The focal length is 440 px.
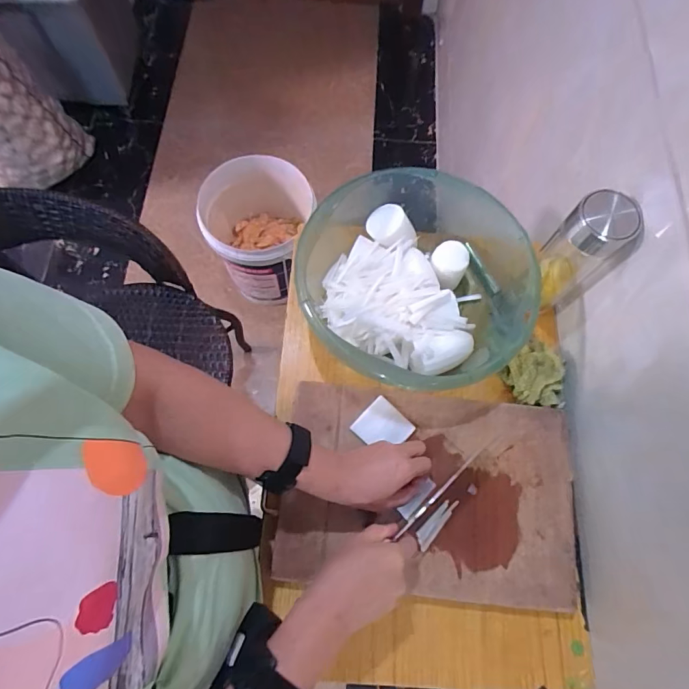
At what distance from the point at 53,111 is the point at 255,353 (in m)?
0.964

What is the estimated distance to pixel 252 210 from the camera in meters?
1.355

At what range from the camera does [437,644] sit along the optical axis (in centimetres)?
52.7

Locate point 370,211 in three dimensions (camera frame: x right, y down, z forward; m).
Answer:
(0.038, -0.190, 0.632)

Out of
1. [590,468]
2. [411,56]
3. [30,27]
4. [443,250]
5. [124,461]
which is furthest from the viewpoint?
[411,56]

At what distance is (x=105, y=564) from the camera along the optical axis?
24.3cm

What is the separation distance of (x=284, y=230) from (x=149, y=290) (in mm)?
494

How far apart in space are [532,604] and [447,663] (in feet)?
0.396

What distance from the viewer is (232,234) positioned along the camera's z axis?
4.505 ft

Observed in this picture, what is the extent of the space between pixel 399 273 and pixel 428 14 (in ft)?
5.637

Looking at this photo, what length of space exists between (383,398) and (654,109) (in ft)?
1.437

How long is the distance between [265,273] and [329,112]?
0.840 meters

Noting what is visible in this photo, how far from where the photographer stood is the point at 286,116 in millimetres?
1715

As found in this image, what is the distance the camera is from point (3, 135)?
4.158 ft

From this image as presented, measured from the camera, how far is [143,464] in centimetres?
28.5

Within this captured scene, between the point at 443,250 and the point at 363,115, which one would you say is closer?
the point at 443,250

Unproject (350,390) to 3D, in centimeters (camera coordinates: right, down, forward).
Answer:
(0.8, 6.1, 58.6)

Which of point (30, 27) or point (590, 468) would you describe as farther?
point (30, 27)

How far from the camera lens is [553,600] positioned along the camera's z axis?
1.678ft

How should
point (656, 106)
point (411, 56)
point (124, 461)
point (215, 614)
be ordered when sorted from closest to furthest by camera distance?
point (124, 461), point (215, 614), point (656, 106), point (411, 56)

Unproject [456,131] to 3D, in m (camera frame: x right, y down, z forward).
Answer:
(0.406, -0.775, 1.607)

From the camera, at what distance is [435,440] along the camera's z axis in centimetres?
56.7

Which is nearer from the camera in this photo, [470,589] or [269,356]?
[470,589]
